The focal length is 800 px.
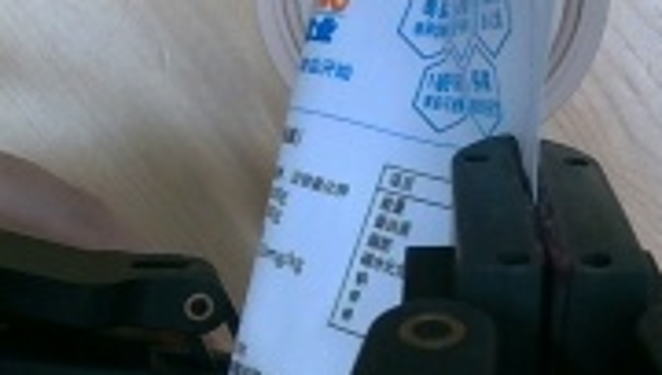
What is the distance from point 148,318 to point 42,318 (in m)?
0.016

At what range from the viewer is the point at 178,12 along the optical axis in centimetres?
27.4

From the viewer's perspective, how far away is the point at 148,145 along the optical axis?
0.277 m

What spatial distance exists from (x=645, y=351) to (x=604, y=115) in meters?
0.204

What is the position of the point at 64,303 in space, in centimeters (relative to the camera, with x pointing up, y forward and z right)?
(-1.8, 13.5, -4.2)

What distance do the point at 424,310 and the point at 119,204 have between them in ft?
0.711

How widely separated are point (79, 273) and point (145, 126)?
0.145 meters

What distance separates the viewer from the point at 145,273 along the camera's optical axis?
0.470ft

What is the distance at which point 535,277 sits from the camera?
0.079 meters

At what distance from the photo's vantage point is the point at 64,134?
0.280 m

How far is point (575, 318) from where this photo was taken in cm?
7.9

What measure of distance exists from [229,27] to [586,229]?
0.204 m

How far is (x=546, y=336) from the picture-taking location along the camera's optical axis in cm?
8.1

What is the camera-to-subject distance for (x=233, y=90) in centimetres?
27.3

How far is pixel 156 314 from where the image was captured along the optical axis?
139 millimetres

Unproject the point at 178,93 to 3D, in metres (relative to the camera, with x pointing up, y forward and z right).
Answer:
(0.031, 0.275, -0.049)

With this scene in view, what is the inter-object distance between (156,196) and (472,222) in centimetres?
20.2

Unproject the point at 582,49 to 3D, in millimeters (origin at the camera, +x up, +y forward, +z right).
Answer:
(31, 171, 56)
